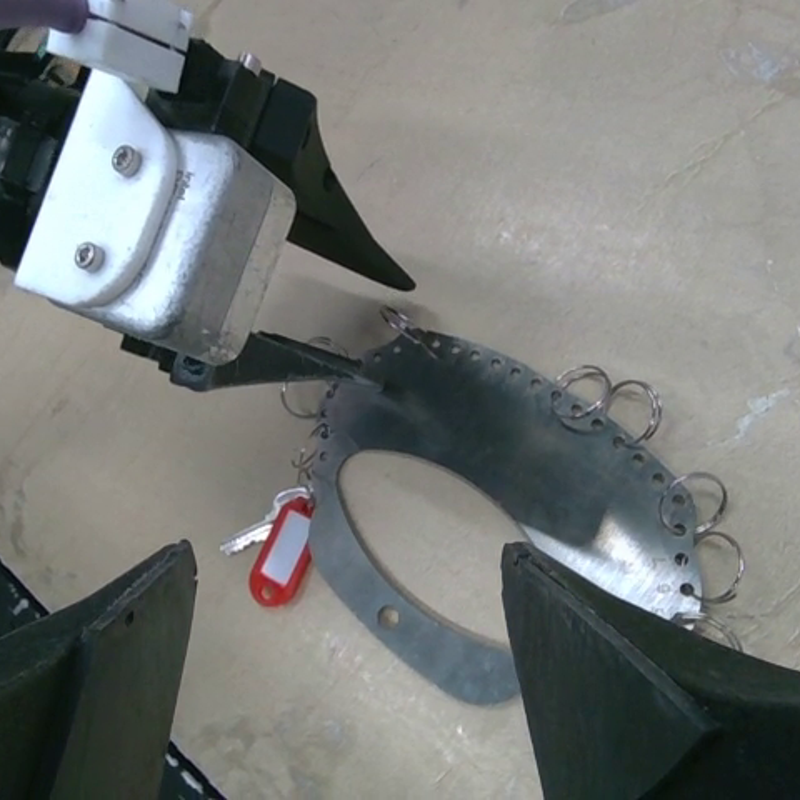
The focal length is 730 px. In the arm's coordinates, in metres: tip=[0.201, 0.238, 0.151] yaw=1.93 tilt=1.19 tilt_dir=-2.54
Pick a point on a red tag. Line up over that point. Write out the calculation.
Red tag: pixel (284, 559)
Spot straight below the gripper: (543, 634)
Gap right in the image ≈ -0.107 m
Gap up in the image ≈ 0.036 m
Image right, in the arm's axes = (cos(yaw), sin(yaw)) = (cos(1.93), sin(1.93)) = (-0.352, 0.936)
Image up, in the arm's axes = (-sin(yaw), cos(yaw)) = (-0.936, -0.352)
Move = gap right × image right + gap up × image up = -0.107 × (-0.352, 0.936) + 0.036 × (-0.936, -0.352) = (0.004, -0.113) m
New position = tip + move = (0.201, 0.238) + (0.004, -0.113) = (0.205, 0.125) m
Distance to move = √(0.004² + (-0.113)²) = 0.113 m
Lined up already (within 0.02 m)? 0.113 ≥ 0.02, so no
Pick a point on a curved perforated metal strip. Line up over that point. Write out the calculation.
Curved perforated metal strip: pixel (460, 412)
Spot straight below the gripper: (543, 634)
Gap right in the image ≈ -0.022 m
Gap up in the image ≈ 0.087 m
Image right, in the arm's axes = (cos(yaw), sin(yaw)) = (cos(1.93), sin(1.93)) = (-0.352, 0.936)
Image up, in the arm's axes = (-sin(yaw), cos(yaw)) = (-0.936, -0.352)
Move = gap right × image right + gap up × image up = -0.022 × (-0.352, 0.936) + 0.087 × (-0.936, -0.352) = (-0.074, -0.051) m
New position = tip + move = (0.201, 0.238) + (-0.074, -0.051) = (0.127, 0.187) m
Distance to move = √((-0.074)² + (-0.051)²) = 0.090 m
Lined up already (within 0.02 m)? 0.090 ≥ 0.02, so no
